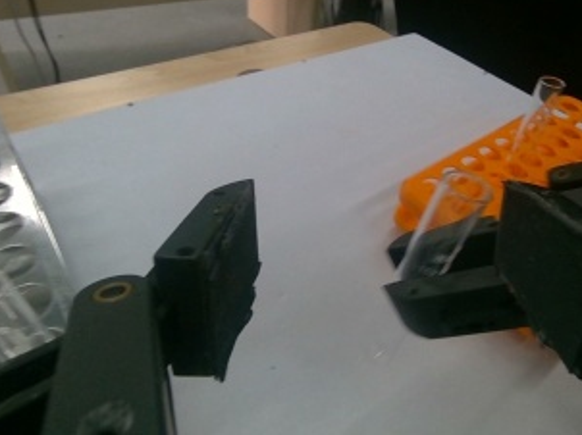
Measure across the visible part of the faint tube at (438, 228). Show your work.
Physical size ≈ 1.7 cm
Endpoints: (421, 217), (463, 244)
Apparent size = sqrt((463 - 421)^2 + (244 - 217)^2) = 50 px
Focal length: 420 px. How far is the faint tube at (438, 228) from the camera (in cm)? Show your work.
Distance from the camera = focal length * physical size / apparent size = 420 * 1.7 / 50 = 14.3 cm
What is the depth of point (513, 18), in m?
1.06
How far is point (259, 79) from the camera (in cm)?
44.5
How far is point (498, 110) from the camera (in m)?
0.46
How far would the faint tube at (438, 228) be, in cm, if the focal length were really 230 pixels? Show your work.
Distance from the camera = focal length * physical size / apparent size = 230 * 1.7 / 50 = 7.8 cm
